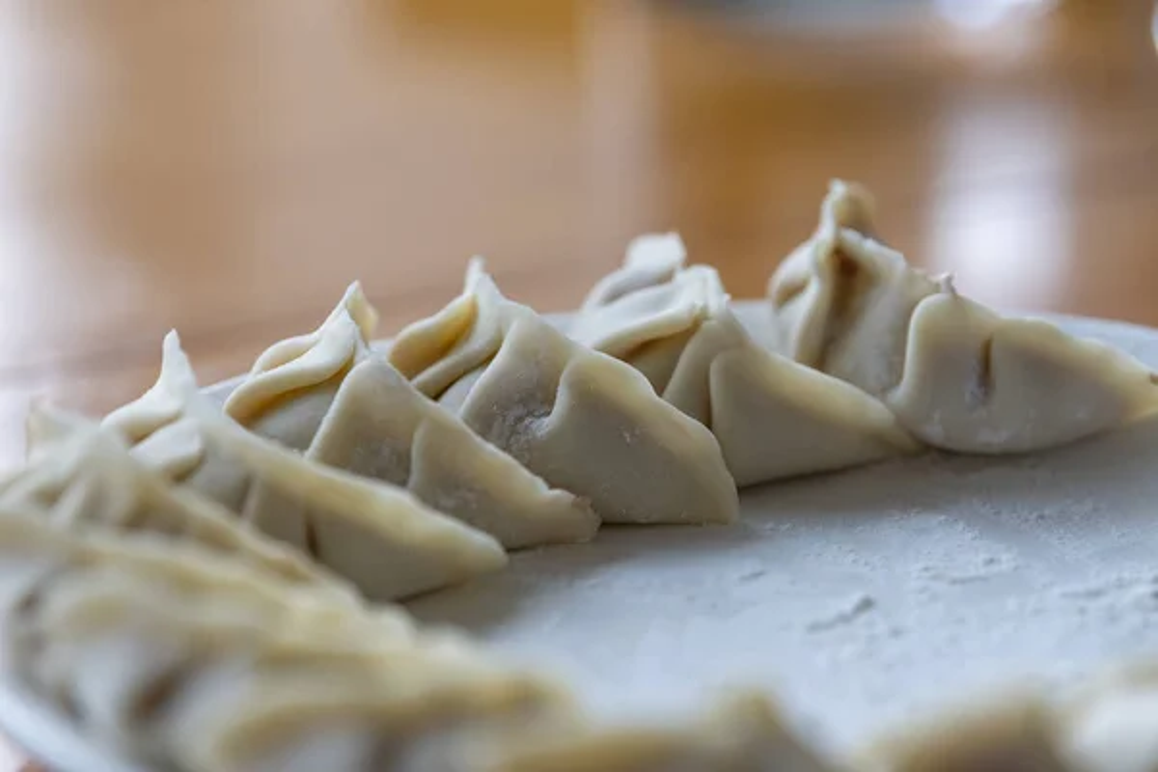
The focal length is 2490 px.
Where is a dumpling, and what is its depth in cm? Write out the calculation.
Position in the image: (298, 493)
Edge pixels: (124, 408), (468, 578)
Apparent span = sqrt((468 - 124)**2 + (578 - 408)**2) = 384 px
True span ~ 6.8 cm
Depth = focal length * true span / apparent span = 2490 * 6.8 / 384 = 44.1 cm
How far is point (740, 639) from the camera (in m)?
0.427
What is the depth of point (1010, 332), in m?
0.514
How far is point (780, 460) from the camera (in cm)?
50.5
